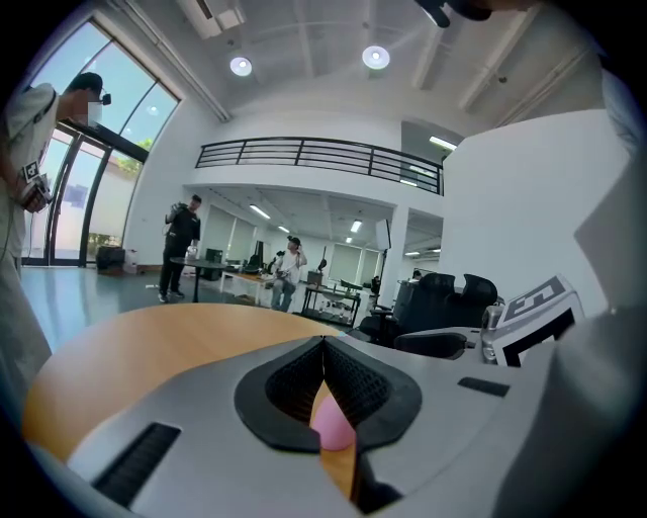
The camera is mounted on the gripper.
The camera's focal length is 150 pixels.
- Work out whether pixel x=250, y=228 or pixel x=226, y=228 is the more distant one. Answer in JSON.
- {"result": "pixel x=250, y=228"}
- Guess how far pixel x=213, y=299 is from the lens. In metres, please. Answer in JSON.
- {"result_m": 2.34}
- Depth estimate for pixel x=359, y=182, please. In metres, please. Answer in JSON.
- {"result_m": 2.22}
